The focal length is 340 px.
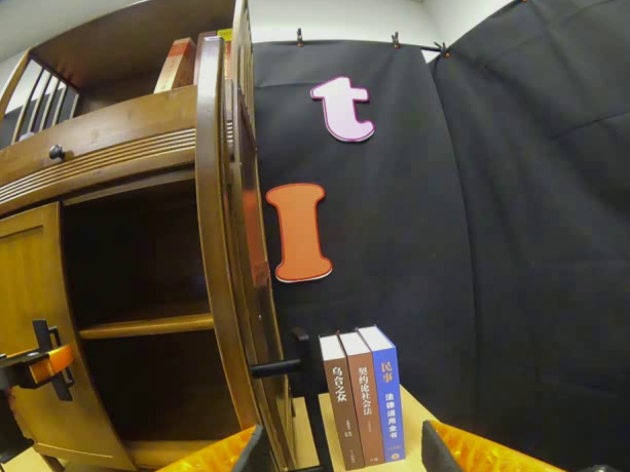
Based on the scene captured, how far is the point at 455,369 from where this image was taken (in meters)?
0.957

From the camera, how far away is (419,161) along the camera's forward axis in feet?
3.404

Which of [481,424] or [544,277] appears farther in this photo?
[481,424]

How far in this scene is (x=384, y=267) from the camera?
0.986 meters

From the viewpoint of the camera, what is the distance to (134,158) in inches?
16.60

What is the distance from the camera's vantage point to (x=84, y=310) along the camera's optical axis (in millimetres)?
447

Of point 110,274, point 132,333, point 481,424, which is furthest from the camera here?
point 481,424

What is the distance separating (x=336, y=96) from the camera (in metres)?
1.035

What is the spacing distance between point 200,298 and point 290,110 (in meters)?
0.719

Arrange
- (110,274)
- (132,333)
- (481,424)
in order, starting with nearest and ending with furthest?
(132,333), (110,274), (481,424)

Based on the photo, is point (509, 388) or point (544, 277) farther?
point (509, 388)

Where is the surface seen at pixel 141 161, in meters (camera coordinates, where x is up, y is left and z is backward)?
(0.129, 0.250, -0.420)

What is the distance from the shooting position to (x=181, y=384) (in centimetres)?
72.2

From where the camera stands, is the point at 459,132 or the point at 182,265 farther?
the point at 459,132

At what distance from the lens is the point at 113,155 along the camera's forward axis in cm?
41.9

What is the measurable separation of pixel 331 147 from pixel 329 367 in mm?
768

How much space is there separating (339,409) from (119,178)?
0.555m

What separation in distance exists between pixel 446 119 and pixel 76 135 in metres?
1.141

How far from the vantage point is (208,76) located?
14.7 cm

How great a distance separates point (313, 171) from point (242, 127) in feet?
1.663

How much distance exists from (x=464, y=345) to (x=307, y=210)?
722mm

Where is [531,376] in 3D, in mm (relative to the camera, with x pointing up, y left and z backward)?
(-453, -648, -735)

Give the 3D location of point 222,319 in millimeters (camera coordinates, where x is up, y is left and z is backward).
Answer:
(-41, 41, -135)
